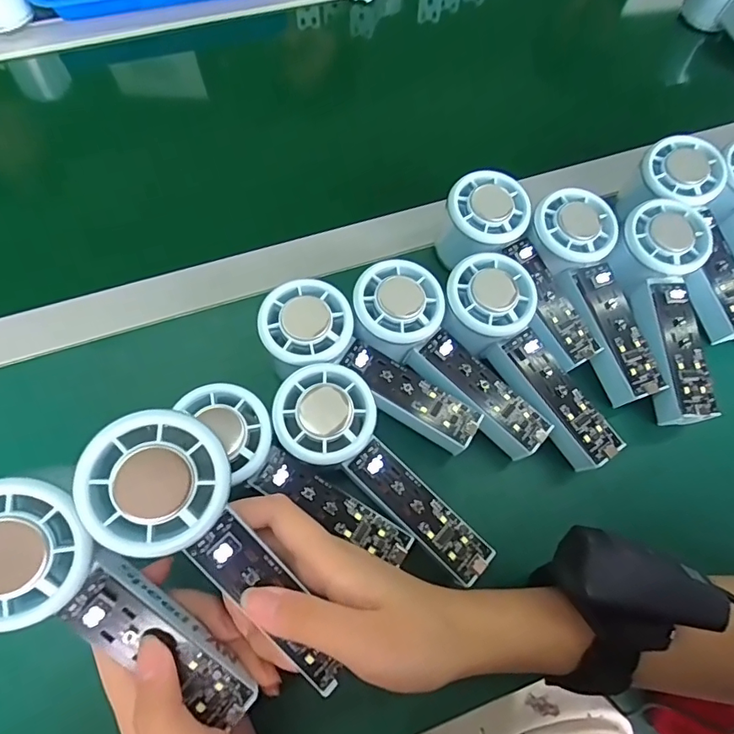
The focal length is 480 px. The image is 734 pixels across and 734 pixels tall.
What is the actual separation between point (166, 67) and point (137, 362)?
1.273ft

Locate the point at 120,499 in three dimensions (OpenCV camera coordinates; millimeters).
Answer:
(-97, 52, 189)

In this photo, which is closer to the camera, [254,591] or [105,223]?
[254,591]

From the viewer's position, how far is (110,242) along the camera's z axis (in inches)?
40.59

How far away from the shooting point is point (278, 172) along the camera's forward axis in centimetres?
103.6

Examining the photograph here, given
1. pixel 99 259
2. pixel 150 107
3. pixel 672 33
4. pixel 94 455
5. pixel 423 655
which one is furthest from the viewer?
pixel 99 259

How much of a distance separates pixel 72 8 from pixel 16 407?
420 mm

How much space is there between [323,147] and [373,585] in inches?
37.41

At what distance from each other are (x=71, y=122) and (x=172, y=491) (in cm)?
99.1

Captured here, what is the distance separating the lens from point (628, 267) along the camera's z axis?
33.3 centimetres

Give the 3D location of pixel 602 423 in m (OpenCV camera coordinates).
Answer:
(0.147, 0.035, 0.299)

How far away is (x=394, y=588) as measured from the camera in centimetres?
22.7

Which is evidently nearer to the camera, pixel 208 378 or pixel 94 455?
pixel 94 455

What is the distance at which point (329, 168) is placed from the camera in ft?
3.361

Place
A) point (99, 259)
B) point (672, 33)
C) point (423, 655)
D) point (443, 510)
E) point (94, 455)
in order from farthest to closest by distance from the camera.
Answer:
point (99, 259)
point (672, 33)
point (443, 510)
point (423, 655)
point (94, 455)

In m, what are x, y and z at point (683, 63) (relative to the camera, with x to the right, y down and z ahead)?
(0.356, -0.341, 0.540)

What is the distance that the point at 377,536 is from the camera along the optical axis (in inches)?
10.71

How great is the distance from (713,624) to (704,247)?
9.18 inches

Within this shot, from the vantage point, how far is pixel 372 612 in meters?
0.214

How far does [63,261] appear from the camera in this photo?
0.996m

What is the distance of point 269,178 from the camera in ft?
3.415

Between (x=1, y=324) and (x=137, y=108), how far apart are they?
621 millimetres

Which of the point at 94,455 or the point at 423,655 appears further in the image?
the point at 423,655
